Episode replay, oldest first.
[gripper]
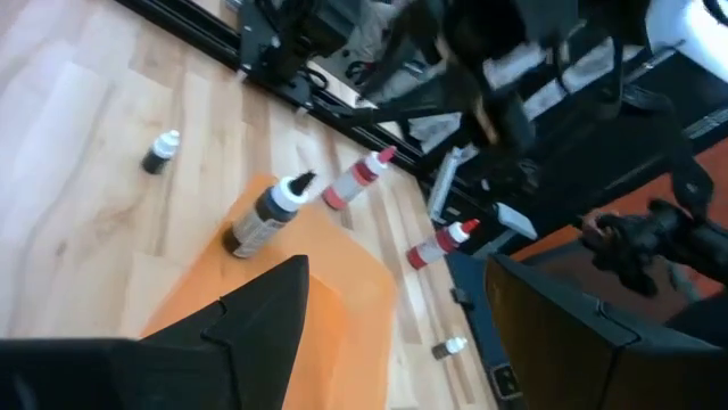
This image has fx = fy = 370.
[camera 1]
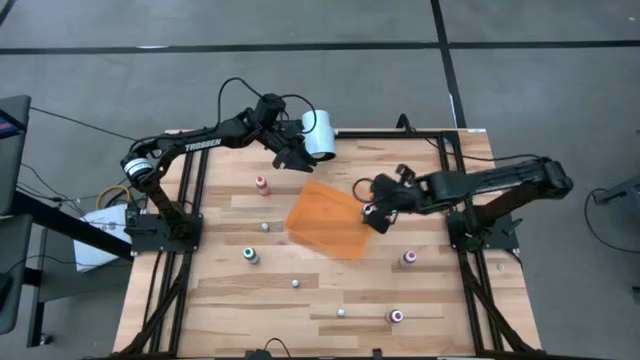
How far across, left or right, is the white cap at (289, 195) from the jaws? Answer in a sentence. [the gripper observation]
I need to move sideways to line up with the white cap at (289, 195), and the move is 7.5 cm left.
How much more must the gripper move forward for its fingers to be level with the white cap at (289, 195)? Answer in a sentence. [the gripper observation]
Along the tool axis, the white cap at (289, 195) sits beyond the tool tip by 19.5 cm.
